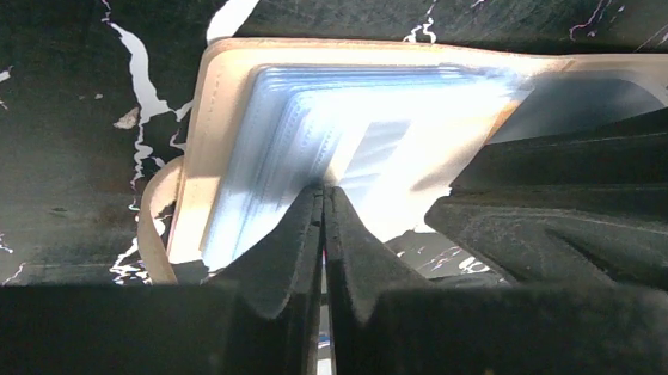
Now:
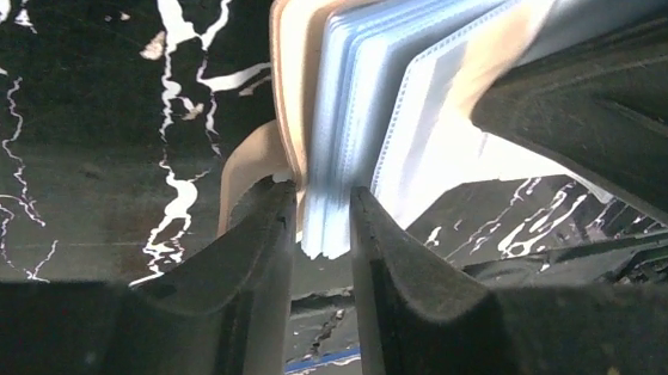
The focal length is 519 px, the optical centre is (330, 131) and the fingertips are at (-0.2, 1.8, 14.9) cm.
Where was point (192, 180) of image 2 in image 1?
[161, 219]
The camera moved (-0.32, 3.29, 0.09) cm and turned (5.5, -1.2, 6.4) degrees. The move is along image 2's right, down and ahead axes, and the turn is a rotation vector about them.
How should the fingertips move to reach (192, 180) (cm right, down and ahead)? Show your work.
In image 1: (161, 219)
Lens distortion: small
With the camera's turn undone = (161, 219) rotated by (-5.5, 1.2, -6.4) degrees = (183, 289)
Parallax in y = 289 - 180 = 109 px
Pixels from centre = 289 - 131 = 158 px
Depth = (focal length * move down - pixels from centre * move ahead) / parallax = (519 * 3.29 - 158 * 0.09) / 109 = (1707.51 - 14.22) / 109 = 1693.29 / 109 = 15.5 cm
Right of the camera = (x - centre x) * depth / focal length = (192 - 330) * 15.5 / 519 = -4.1 cm
Down from the camera = (y - centre y) * depth / focal length = (180 - 131) * 15.5 / 519 = 1.5 cm
From the fingertips = (right, down, depth) - fingertips = (-4.1, 1.5, 15.5) - (-0.2, 1.8, 14.9) = (-3.9, -0.3, 0.6) cm
Between the fingers? maybe
